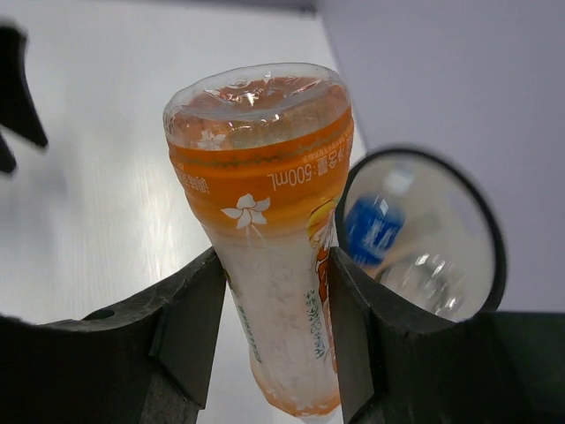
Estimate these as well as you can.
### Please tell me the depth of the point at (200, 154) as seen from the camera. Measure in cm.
9.6 centimetres

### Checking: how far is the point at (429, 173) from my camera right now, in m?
0.388 metres

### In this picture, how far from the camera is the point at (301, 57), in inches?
27.4 inches

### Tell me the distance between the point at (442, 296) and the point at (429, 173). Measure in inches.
5.3 inches

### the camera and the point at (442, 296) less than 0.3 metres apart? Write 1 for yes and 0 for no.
0

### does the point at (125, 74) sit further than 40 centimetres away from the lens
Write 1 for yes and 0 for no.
1

